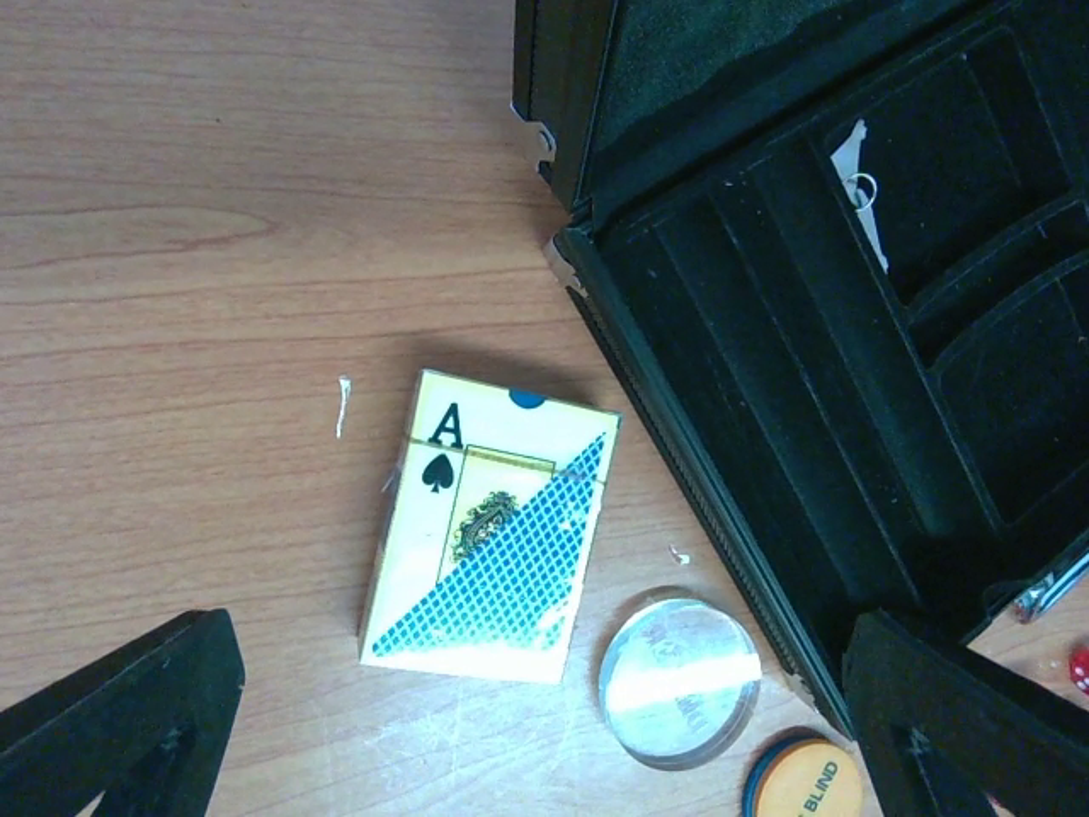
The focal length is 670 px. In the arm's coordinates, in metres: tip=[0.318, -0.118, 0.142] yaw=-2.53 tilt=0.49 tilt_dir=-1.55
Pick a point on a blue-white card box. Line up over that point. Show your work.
Blue-white card box: at (485, 537)
Going straight down, the gripper lands at: (439, 517)
Error right in the image ≈ 0.015 m
Error up in the image ≈ -0.007 m
Image right, in the arm's axes = (cos(yaw), sin(yaw)) = (cos(-2.53), sin(-2.53)) = (-0.819, -0.574)
Image up, in the arm's axes = (-sin(yaw), cos(yaw)) = (0.574, -0.819)
Move = error right × image right + error up × image up = 0.015 × (-0.819, -0.574) + (-0.007) × (0.574, -0.819) = (-0.016, -0.003) m
Target = tip + move = (0.318, -0.118) + (-0.016, -0.003) = (0.302, -0.121) m
Distance to move = √((-0.016)² + (-0.003)²) = 0.016 m
Lined up before moving (within 0.02 m)? 0.016 < 0.02, so yes
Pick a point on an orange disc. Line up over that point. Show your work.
Orange disc: at (800, 785)
Going straight down, the gripper lands at: (439, 517)
Error right in the image ≈ 0.141 m
Error up in the image ≈ -0.116 m
Image right, in the arm's axes = (cos(yaw), sin(yaw)) = (cos(-2.53), sin(-2.53)) = (-0.819, -0.574)
Image up, in the arm's axes = (-sin(yaw), cos(yaw)) = (0.574, -0.819)
Move = error right × image right + error up × image up = 0.141 × (-0.819, -0.574) + (-0.116) × (0.574, -0.819) = (-0.182, 0.014) m
Target = tip + move = (0.318, -0.118) + (-0.182, 0.014) = (0.136, -0.104) m
Distance to move = √((-0.182)² + 0.014²) = 0.183 m
Lined up before moving (within 0.02 m)? 0.183 ≥ 0.02, so no
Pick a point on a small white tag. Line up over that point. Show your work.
Small white tag: at (860, 189)
Going straight down, the gripper lands at: (439, 517)
Error right in the image ≈ 0.161 m
Error up in the image ≈ 0.113 m
Image right, in the arm's axes = (cos(yaw), sin(yaw)) = (cos(-2.53), sin(-2.53)) = (-0.819, -0.574)
Image up, in the arm's axes = (-sin(yaw), cos(yaw)) = (0.574, -0.819)
Move = error right × image right + error up × image up = 0.161 × (-0.819, -0.574) + 0.113 × (0.574, -0.819) = (-0.067, -0.185) m
Target = tip + move = (0.318, -0.118) + (-0.067, -0.185) = (0.251, -0.303) m
Distance to move = √((-0.067)² + (-0.185)²) = 0.197 m
Lined up before moving (within 0.02 m)? 0.197 ≥ 0.02, so no
